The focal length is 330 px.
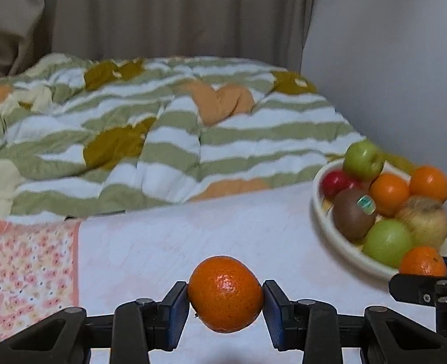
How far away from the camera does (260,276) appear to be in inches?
12.21

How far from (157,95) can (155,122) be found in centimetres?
19.9

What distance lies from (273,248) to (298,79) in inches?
38.61

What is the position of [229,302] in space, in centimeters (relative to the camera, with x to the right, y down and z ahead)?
(0.2, 5.0, 12.9)

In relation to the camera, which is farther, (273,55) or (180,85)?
(273,55)

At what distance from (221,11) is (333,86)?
1.912ft

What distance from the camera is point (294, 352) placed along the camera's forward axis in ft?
0.818

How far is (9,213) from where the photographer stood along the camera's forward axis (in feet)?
1.855

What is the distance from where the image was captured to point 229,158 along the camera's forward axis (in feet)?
2.554

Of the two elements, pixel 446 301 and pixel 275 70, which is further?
pixel 275 70

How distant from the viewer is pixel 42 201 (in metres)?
0.594

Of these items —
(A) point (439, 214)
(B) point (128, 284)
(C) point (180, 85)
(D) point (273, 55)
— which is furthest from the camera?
(D) point (273, 55)

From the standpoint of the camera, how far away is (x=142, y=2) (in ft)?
3.862

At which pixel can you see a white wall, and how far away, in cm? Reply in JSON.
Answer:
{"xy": [446, 64], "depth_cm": 72.8}

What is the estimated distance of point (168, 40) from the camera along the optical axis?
131.6 centimetres

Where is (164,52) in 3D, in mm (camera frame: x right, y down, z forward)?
(-259, -575, 1350)

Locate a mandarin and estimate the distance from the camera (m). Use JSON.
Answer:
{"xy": [227, 294], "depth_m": 0.130}

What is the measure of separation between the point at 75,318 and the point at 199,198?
54.1 cm

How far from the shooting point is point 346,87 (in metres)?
1.166
